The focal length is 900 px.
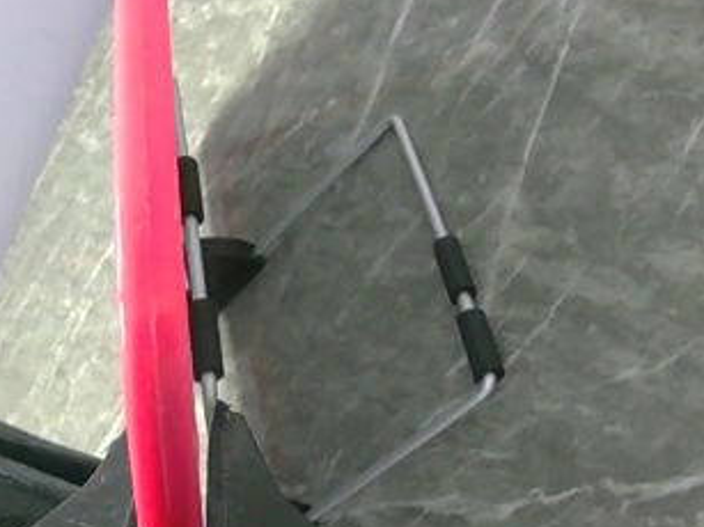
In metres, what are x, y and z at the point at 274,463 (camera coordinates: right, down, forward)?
(-0.035, 0.088, 0.392)

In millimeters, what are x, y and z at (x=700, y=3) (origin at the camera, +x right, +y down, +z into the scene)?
(109, -82, 306)

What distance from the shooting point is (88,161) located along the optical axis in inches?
28.35

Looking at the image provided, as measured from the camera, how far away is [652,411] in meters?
0.267

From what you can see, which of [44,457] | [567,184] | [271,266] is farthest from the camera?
[271,266]

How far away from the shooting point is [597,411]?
281 millimetres

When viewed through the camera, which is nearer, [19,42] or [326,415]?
[326,415]

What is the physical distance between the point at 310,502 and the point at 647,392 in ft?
0.497

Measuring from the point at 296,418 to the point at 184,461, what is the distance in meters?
0.306

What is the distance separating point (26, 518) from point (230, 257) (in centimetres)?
24.5

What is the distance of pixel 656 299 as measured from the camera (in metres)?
0.279

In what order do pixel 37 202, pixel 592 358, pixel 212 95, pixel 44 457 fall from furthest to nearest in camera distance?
pixel 37 202 > pixel 212 95 > pixel 592 358 > pixel 44 457

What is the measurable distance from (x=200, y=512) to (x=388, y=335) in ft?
0.897

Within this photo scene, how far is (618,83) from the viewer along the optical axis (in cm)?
32.0

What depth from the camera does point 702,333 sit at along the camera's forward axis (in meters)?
0.265

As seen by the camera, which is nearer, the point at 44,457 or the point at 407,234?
the point at 44,457

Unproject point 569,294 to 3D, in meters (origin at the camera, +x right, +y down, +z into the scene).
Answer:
(0.070, 0.011, 0.304)

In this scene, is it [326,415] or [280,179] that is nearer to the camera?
[326,415]

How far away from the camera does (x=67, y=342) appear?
62.6 cm

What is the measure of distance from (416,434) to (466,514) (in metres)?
0.039

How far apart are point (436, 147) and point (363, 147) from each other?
0.162 feet

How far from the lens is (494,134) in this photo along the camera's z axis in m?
0.358

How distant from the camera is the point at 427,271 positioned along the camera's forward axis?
0.360 metres
